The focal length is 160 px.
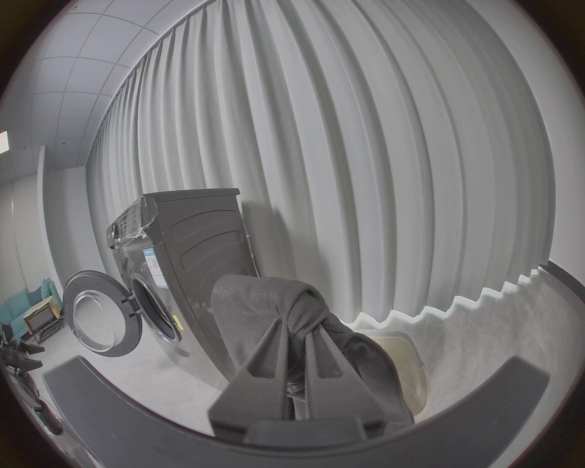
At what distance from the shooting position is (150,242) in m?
0.300

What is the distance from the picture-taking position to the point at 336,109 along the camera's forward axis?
1.896 feet

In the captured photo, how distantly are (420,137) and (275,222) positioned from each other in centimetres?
81.5

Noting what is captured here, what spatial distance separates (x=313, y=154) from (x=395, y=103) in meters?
0.443

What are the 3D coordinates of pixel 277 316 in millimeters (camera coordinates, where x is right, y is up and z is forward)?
(-9, -47, 83)

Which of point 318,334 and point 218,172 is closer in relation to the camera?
point 318,334

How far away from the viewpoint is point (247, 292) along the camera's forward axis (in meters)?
0.095

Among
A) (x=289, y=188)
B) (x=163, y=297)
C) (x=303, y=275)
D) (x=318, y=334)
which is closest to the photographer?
(x=318, y=334)

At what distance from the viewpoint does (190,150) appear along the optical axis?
0.838 m

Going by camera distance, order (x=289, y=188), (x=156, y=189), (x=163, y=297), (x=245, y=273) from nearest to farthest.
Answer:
1. (x=163, y=297)
2. (x=245, y=273)
3. (x=289, y=188)
4. (x=156, y=189)

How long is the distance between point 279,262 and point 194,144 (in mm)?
931

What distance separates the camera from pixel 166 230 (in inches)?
13.27

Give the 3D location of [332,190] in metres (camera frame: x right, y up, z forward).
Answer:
(0.174, 0.189, 0.674)

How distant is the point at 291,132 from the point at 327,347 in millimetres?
830

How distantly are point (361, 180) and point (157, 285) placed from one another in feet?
2.726

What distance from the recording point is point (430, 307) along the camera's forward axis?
68.4cm

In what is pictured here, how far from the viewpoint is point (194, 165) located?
865 millimetres

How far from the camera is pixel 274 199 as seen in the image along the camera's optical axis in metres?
0.792

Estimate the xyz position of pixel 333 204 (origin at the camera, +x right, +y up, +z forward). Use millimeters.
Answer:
(180, 131, 695)

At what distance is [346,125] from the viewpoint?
594mm

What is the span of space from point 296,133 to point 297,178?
0.228 m

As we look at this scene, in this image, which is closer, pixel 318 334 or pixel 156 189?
pixel 318 334

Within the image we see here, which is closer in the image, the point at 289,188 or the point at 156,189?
the point at 289,188
